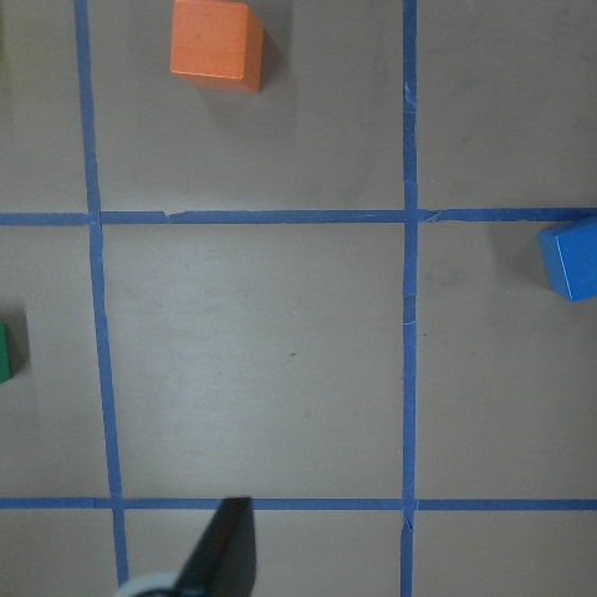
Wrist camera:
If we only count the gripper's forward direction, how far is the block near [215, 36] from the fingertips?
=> 24.2 cm
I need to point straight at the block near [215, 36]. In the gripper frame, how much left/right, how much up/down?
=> left by 12.5 cm, up by 20.8 cm
